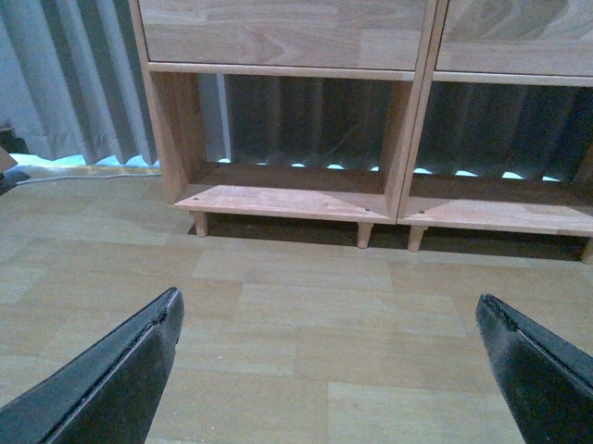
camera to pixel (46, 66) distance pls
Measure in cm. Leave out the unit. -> 116.5
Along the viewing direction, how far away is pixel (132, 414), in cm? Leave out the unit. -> 7.8
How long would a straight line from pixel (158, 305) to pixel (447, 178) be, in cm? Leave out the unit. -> 119.1
